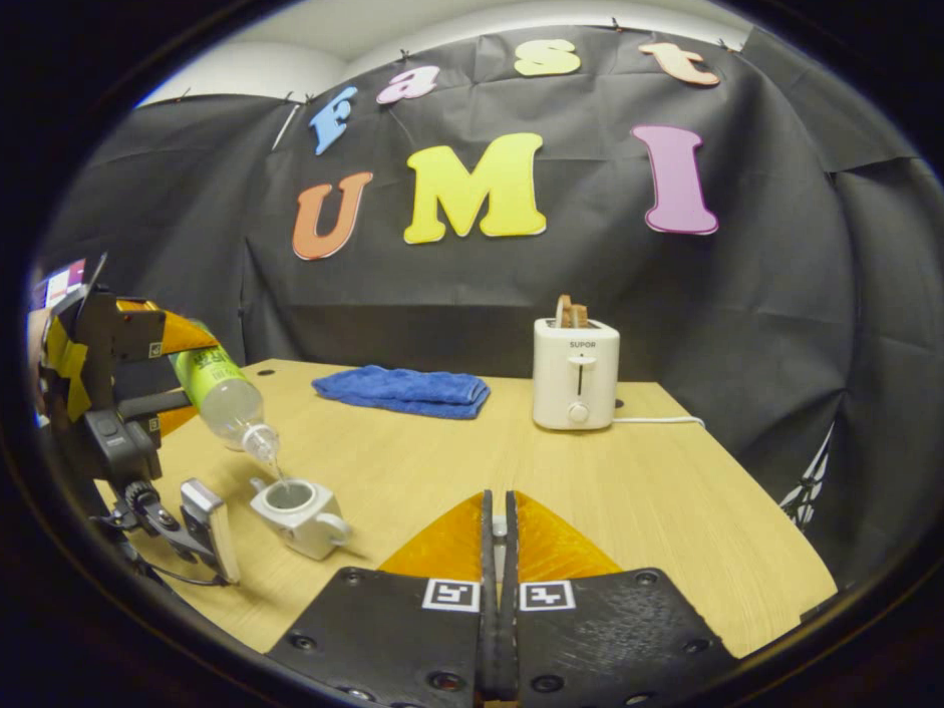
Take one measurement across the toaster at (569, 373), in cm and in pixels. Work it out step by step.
Physical size ~ 12.4 cm
Edges: (533, 373), (617, 375)
Size in pixels = sqrt((617 - 533)**2 + (375 - 373)**2) = 84 px
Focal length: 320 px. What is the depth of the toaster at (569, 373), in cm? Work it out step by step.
Distance from the camera = focal length * physical size / size in pixels = 320 * 12.4 / 84 = 47.2 cm
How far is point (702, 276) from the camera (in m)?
0.549
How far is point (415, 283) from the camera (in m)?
0.738
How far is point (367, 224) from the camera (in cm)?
75.7
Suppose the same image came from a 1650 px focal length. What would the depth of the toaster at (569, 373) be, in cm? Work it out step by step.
Distance from the camera = focal length * physical size / size in pixels = 1650 * 12.4 / 84 = 243.6 cm
